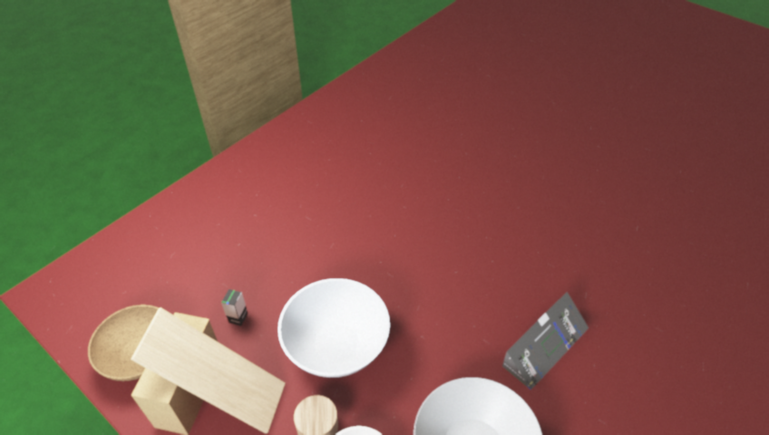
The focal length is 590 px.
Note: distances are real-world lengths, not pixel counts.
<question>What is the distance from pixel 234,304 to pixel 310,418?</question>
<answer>approximately 22 cm</answer>
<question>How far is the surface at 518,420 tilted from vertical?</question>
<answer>approximately 42 deg</answer>
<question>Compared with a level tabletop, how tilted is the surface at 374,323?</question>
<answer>approximately 52 deg</answer>
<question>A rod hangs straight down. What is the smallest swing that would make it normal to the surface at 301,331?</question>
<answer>approximately 44 deg</answer>
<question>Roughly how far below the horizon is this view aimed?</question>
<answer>approximately 48 deg</answer>
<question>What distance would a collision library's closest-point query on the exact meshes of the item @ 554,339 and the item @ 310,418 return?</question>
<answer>approximately 27 cm</answer>
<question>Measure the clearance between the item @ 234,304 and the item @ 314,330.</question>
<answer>approximately 8 cm</answer>
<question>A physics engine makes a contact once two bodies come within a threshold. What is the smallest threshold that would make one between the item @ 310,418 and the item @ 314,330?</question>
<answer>approximately 3 cm</answer>
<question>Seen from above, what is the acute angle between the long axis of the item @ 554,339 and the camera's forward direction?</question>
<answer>approximately 46 deg</answer>
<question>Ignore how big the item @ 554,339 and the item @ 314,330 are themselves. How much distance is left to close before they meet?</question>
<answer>approximately 18 cm</answer>
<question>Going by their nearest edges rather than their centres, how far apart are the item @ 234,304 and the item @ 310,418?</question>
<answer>approximately 19 cm</answer>
